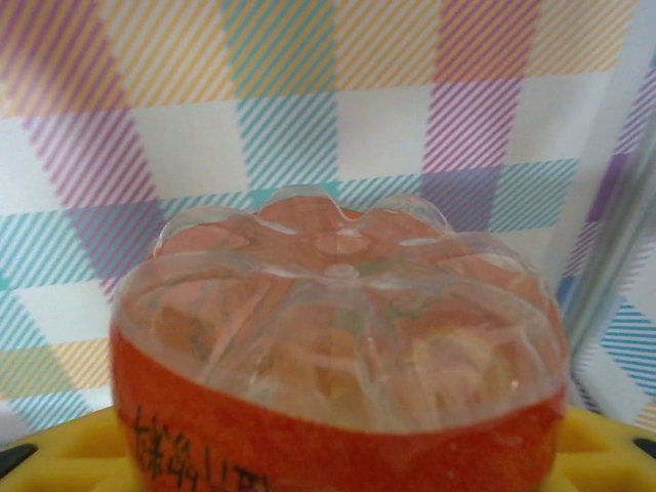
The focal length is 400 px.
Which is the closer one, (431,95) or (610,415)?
(431,95)

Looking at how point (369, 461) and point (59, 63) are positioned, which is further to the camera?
point (59, 63)

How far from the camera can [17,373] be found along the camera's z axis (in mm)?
490

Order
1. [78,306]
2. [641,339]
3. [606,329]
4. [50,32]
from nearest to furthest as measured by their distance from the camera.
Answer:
1. [50,32]
2. [78,306]
3. [641,339]
4. [606,329]

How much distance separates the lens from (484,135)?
40.0cm

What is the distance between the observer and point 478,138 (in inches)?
15.80

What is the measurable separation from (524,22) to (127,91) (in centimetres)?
34.0

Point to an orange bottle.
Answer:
(339, 338)

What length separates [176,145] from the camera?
35.9 cm

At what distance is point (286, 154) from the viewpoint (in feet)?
1.245

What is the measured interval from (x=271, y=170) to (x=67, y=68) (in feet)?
0.592

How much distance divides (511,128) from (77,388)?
23.80 inches

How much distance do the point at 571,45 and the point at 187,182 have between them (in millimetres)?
374

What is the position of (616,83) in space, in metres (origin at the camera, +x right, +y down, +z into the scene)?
(0.286, -0.160, 0.390)

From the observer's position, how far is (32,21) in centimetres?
29.2

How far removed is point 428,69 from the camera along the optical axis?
1.160 feet

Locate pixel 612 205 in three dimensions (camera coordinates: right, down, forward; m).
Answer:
(0.342, -0.050, 0.471)

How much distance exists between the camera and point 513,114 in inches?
15.42
